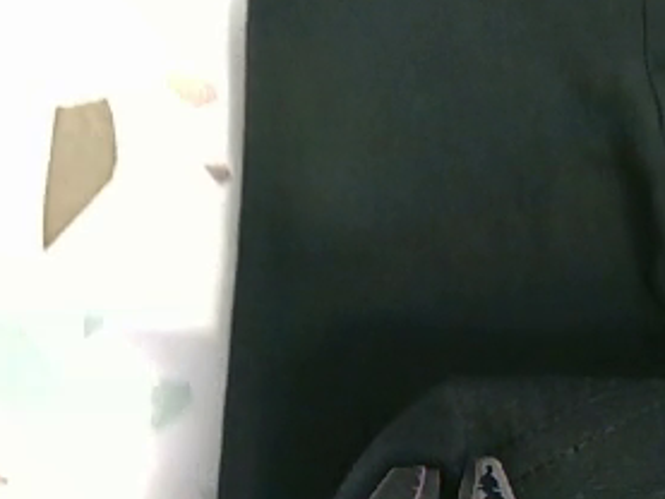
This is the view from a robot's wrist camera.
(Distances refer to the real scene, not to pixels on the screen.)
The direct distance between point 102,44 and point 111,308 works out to 46 mm.
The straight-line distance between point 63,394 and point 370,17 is 89 mm.
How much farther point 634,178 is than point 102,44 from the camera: 45 mm.
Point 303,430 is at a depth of 191 mm.
